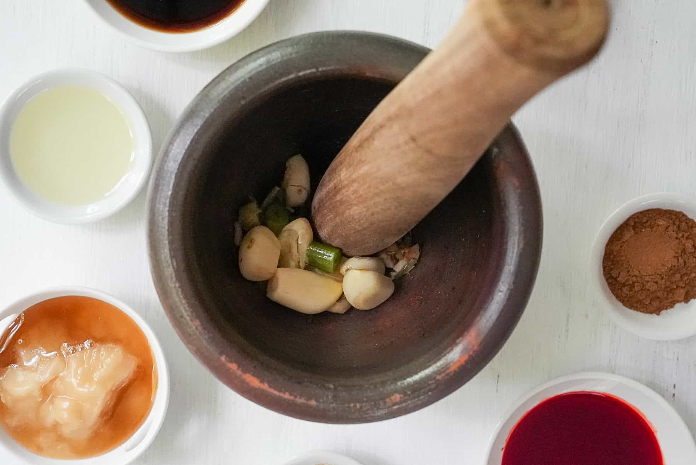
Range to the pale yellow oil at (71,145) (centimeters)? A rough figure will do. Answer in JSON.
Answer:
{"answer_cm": 42}
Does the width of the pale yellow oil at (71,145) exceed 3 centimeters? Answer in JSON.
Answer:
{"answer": true}
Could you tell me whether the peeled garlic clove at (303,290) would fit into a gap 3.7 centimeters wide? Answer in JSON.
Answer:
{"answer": true}
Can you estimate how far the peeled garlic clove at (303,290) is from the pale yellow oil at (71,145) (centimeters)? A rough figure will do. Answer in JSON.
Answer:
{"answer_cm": 13}
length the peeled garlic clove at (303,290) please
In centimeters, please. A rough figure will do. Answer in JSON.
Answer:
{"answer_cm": 3}
